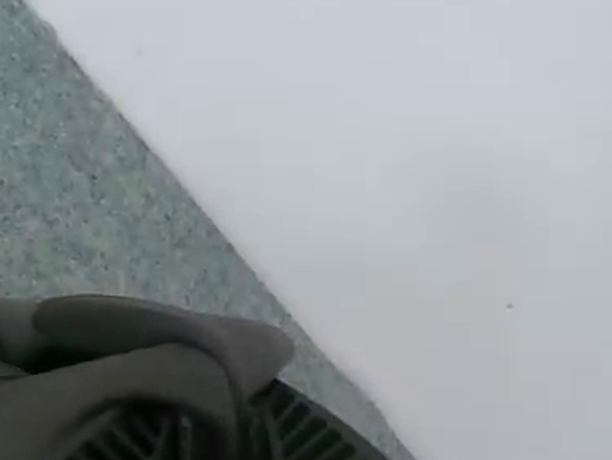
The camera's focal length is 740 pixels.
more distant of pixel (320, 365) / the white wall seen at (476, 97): pixel (320, 365)
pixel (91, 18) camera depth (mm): 453
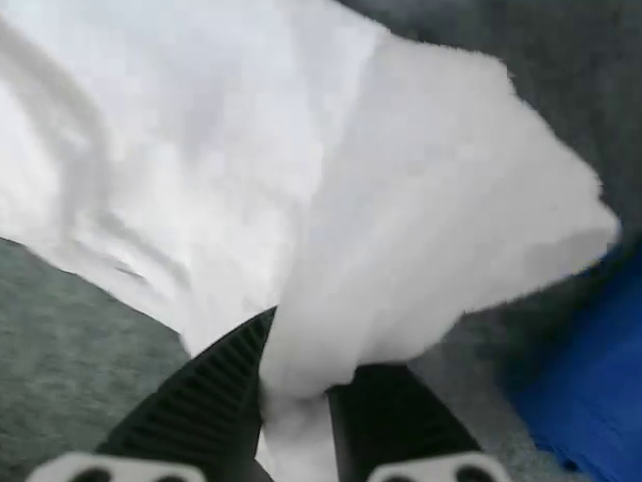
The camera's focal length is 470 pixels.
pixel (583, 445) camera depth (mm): 183
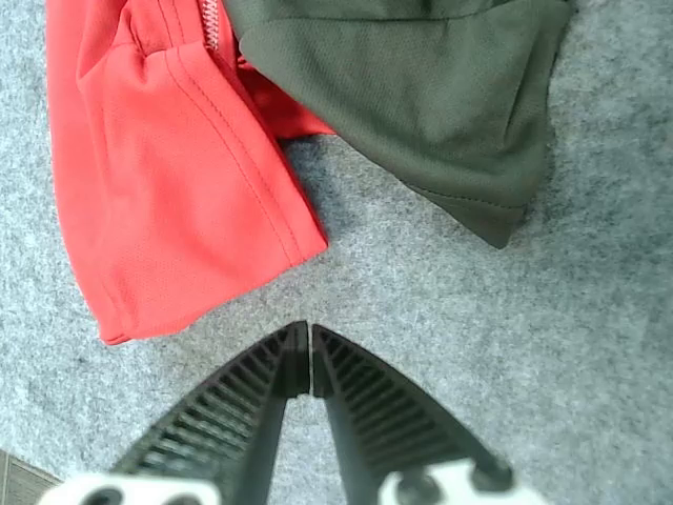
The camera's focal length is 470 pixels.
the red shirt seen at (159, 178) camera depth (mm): 195
